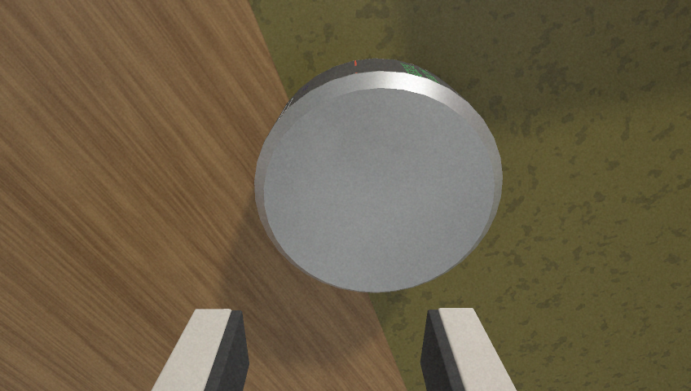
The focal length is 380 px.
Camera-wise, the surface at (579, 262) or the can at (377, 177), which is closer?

I'd say the can at (377, 177).

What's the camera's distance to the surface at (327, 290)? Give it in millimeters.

Roughly 192 mm from the viewpoint.

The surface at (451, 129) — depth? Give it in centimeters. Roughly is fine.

The surface at (451, 129) sits about 12 cm away.

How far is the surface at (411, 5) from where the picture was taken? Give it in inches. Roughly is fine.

The camera is 5 in from the surface at (411, 5).

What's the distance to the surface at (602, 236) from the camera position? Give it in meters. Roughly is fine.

It's about 0.18 m away.

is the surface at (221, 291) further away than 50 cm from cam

No

